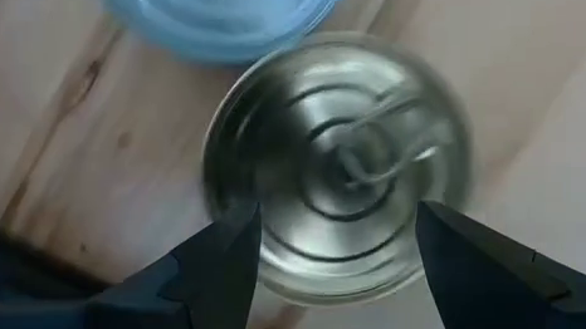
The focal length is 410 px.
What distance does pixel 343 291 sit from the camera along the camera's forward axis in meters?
0.125

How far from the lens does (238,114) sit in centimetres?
12.4

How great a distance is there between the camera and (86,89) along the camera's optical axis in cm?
15.4

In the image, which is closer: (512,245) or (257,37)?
(512,245)

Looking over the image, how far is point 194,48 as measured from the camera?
0.410 feet

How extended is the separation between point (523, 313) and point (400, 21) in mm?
126

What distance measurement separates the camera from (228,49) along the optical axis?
0.415 feet

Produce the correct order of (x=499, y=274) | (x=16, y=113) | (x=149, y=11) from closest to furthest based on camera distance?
(x=499, y=274) → (x=149, y=11) → (x=16, y=113)

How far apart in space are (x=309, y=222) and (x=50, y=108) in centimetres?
10.7

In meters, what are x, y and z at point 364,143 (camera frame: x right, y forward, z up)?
(0.022, 0.127, 0.007)

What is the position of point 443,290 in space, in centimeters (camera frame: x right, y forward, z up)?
(3.4, 9.0, -2.8)

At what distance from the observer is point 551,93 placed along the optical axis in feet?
0.565

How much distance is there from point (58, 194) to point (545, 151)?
0.673 feet

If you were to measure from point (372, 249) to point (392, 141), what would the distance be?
0.113 ft

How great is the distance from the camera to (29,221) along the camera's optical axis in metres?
0.162

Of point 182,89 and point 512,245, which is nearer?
point 512,245

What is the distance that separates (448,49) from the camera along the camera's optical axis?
16.4cm

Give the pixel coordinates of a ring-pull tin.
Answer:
(335, 147)
